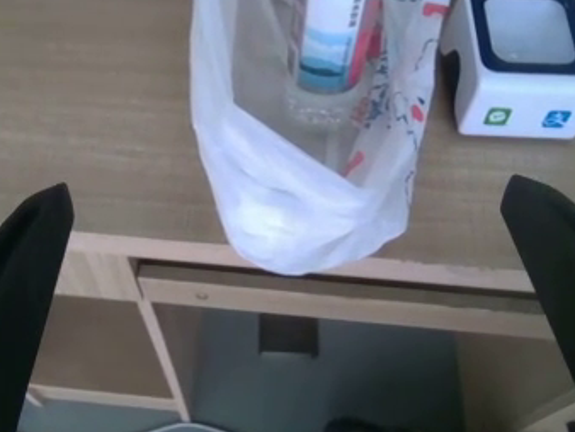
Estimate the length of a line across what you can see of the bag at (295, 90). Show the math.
Actual size: about 14.2 cm
Endpoints: (189, 90), (432, 90)
Size in pixels = 432 - 189 = 243 px
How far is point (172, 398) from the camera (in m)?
0.894
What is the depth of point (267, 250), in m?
0.318
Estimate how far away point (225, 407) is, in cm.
99.0
